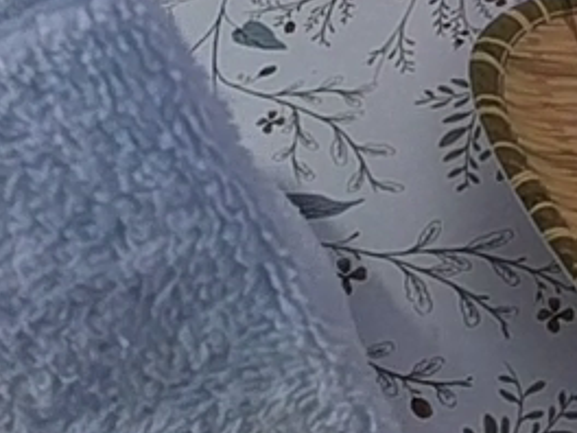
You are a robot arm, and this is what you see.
How distant is the surface at 466,320 from the surface at 29,200 (m)? Round it. Use a full sentence. Answer: The surface at 466,320 lies at a distance from the surface at 29,200 of about 0.19 metres.
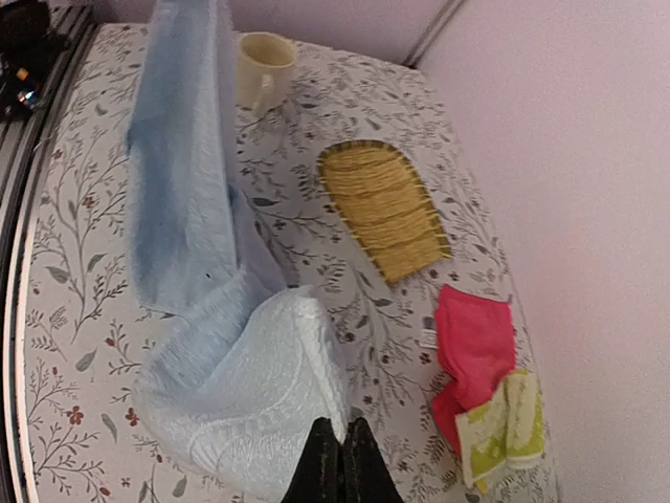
How distant is the surface at 482,124 from the surface at 345,329 (m)? Round it. Use a full sentence. Answer: The surface at 482,124 lies at a distance from the surface at 345,329 of about 0.48 metres.
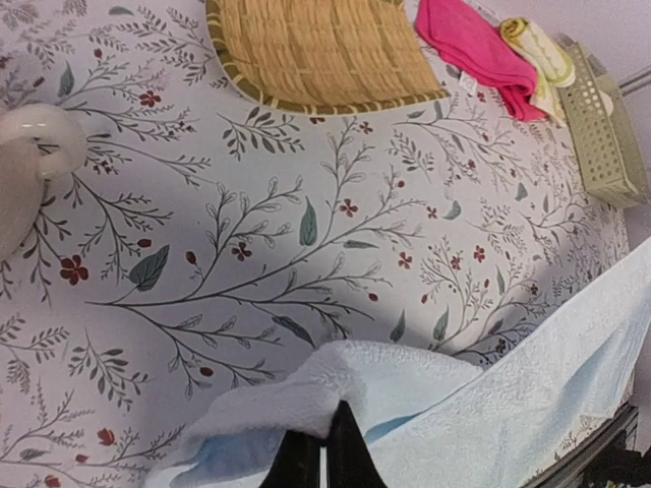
How distant is the surface at 592,329 from the surface at 244,195 (m)? Round it. Use a full sentence. Answer: The surface at 592,329 lies at a distance from the surface at 244,195 of about 0.37 metres.
